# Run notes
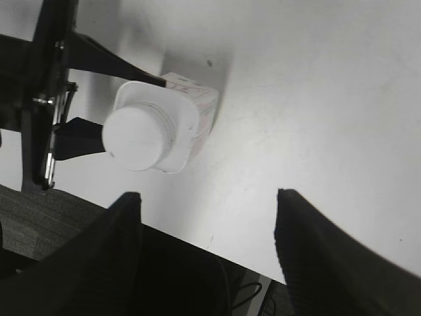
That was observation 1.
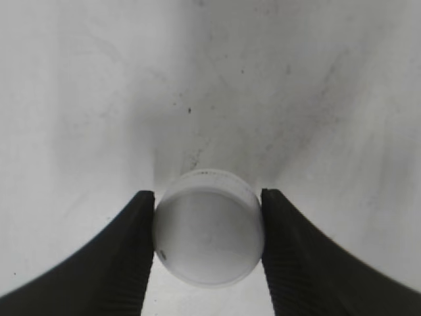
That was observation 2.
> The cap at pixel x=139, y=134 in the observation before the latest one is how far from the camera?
about 186mm
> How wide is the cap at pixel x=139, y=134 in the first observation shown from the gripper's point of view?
about 39mm
